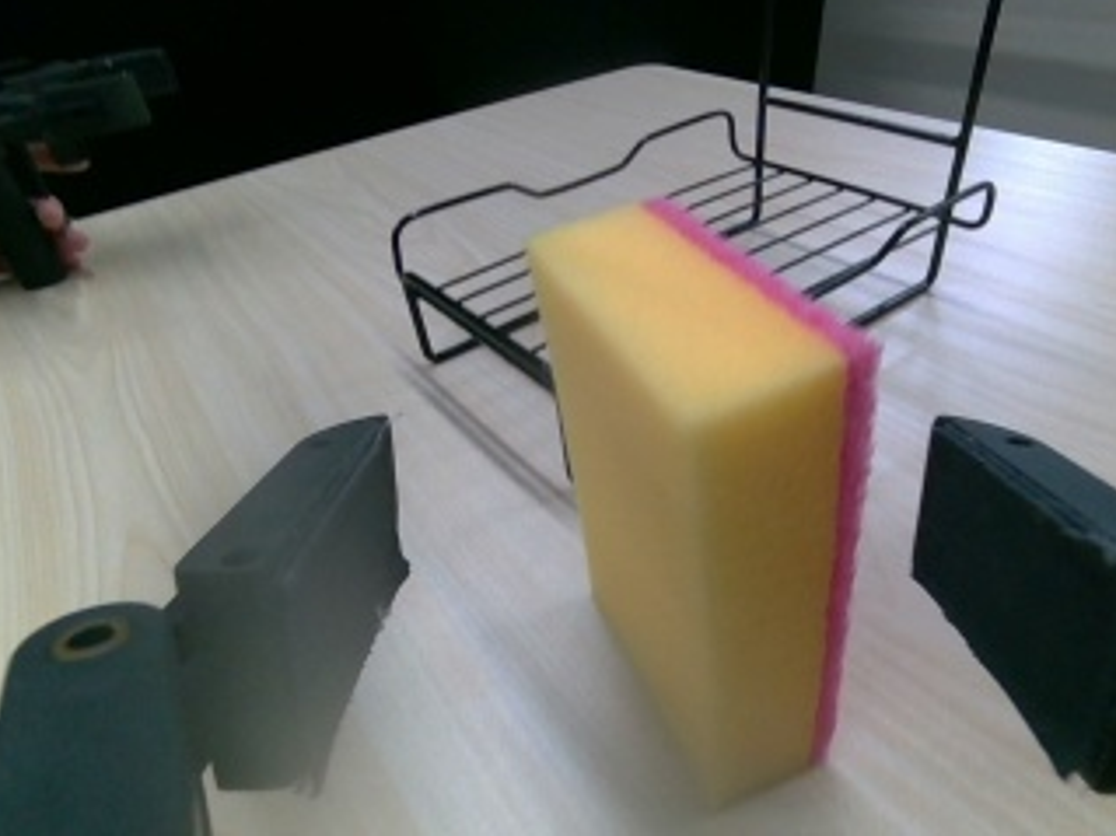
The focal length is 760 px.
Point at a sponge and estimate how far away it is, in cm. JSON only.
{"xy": [718, 372], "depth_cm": 10.4}
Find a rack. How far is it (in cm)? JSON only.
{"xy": [820, 229], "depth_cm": 38.8}
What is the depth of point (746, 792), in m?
0.163
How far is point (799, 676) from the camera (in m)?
0.143
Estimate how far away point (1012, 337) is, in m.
0.296
